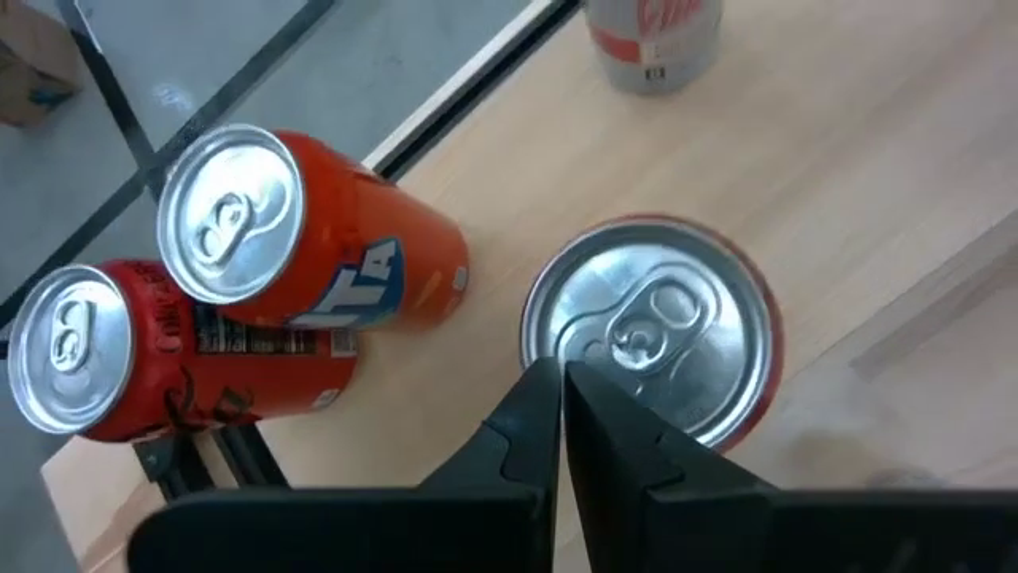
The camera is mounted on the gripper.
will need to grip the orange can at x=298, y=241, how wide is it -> About 0.056 meters.
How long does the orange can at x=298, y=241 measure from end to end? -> About 0.121 meters.
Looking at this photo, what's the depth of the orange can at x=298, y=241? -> About 0.146 meters.
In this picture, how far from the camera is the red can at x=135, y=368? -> About 0.158 meters.
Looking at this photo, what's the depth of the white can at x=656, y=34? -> About 0.193 meters.
